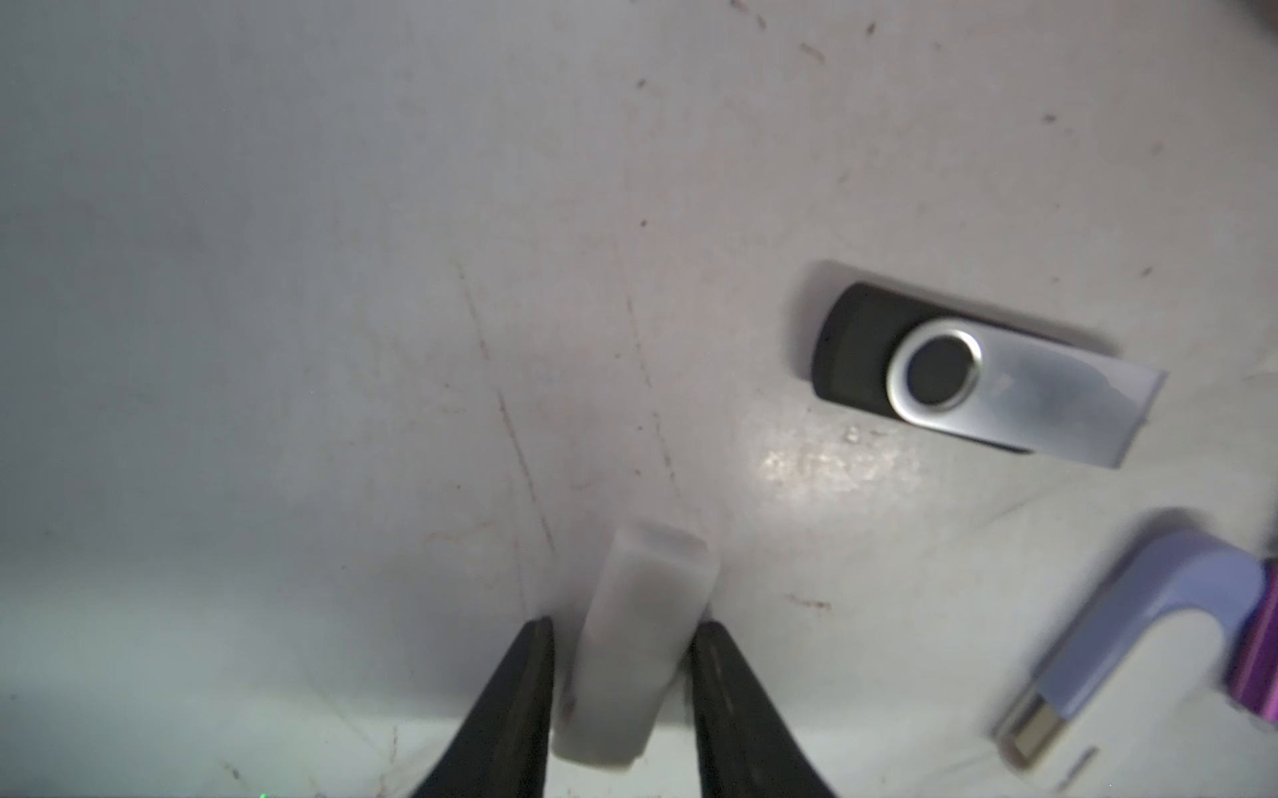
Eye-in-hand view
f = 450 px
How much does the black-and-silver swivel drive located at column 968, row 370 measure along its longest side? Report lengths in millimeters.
54 millimeters

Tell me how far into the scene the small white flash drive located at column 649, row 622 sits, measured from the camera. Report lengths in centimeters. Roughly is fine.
9 centimeters

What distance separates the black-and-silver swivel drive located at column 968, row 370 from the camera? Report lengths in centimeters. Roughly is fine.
7 centimeters

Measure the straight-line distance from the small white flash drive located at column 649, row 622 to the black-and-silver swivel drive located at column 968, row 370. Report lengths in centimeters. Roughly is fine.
7 centimeters

